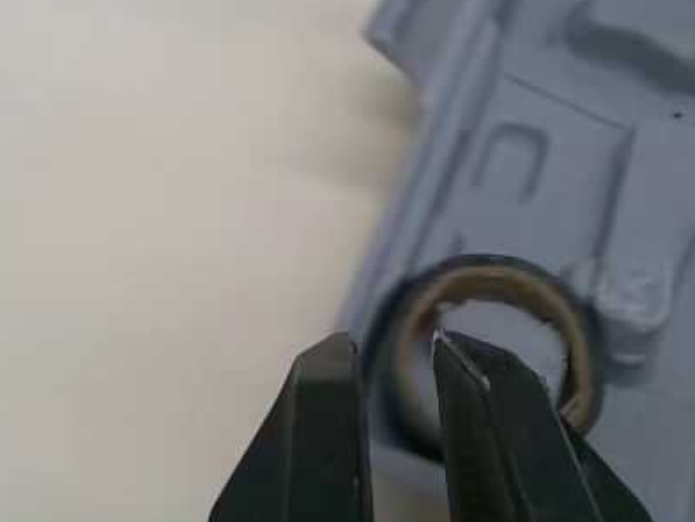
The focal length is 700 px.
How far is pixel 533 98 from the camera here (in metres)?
0.171

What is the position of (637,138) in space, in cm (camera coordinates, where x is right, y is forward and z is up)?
(6.3, 15.2, 2.6)

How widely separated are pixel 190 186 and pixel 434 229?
65mm

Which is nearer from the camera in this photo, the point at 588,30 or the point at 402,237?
the point at 402,237

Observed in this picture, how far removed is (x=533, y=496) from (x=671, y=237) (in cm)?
9.4

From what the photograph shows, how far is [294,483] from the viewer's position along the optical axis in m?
0.064

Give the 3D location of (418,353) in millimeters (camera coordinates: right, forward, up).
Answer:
(13, 131, -18)

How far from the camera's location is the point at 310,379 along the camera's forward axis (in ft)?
0.262

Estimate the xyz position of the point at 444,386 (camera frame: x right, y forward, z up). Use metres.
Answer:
(0.013, 0.092, -0.017)

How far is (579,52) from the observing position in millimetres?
175

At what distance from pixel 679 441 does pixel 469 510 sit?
73 mm

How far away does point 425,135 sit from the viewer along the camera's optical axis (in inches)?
5.85

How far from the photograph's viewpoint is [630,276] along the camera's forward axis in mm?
134

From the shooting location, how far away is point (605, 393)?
0.134 meters

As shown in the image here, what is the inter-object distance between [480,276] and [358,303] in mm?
26

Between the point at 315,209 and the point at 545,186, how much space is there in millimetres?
53

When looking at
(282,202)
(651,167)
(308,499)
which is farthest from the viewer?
(282,202)

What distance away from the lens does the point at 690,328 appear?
14.0 centimetres

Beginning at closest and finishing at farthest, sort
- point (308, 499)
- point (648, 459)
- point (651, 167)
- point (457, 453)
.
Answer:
point (308, 499)
point (457, 453)
point (648, 459)
point (651, 167)

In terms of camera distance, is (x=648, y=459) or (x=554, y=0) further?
(x=554, y=0)

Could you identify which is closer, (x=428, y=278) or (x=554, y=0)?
(x=428, y=278)

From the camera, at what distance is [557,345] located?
0.133 m
